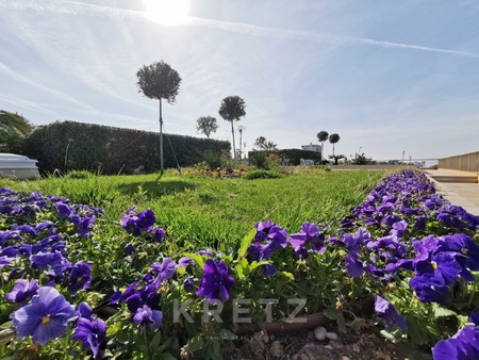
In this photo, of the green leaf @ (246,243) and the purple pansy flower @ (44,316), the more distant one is the green leaf.
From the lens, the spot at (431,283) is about 341 mm away.
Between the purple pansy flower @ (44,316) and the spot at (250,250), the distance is 219 mm.
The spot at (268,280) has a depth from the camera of 402 mm.
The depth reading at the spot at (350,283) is 403 mm.
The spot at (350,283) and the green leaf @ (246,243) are 137 mm apart.
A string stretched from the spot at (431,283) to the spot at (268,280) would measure 174 mm.
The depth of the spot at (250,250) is 394 mm.
